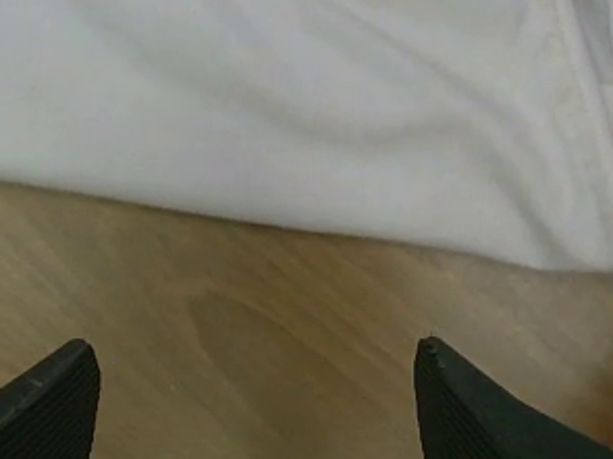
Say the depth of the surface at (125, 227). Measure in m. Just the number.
0.267

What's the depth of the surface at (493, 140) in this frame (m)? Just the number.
0.248

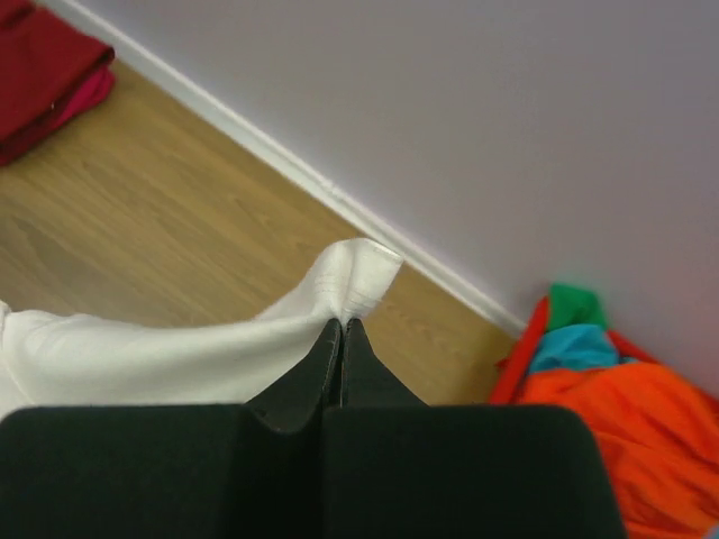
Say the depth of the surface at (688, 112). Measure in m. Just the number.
0.271

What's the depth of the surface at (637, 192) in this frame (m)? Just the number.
0.327

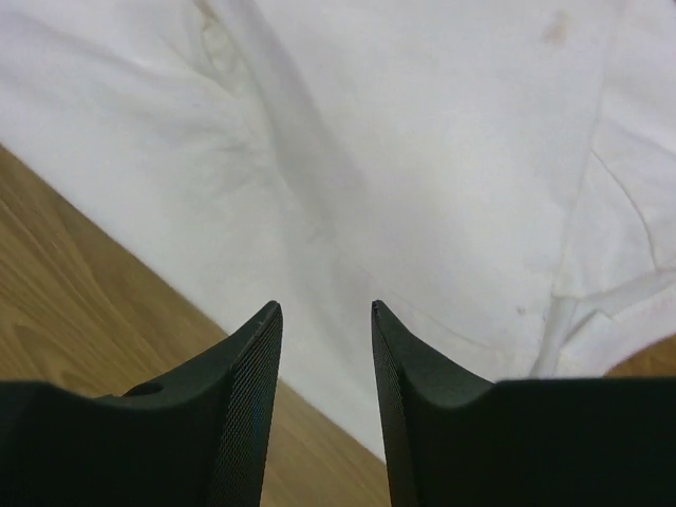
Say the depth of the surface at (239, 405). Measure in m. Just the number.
0.087

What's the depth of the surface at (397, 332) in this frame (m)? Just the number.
0.110

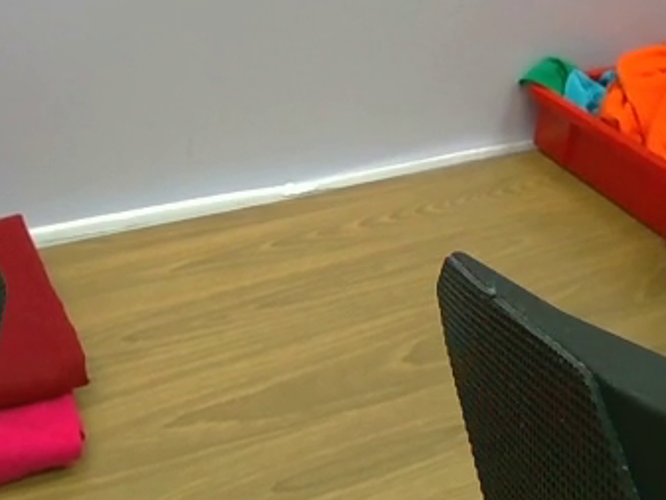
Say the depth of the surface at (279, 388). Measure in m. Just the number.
0.579

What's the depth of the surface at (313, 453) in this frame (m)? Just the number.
0.536

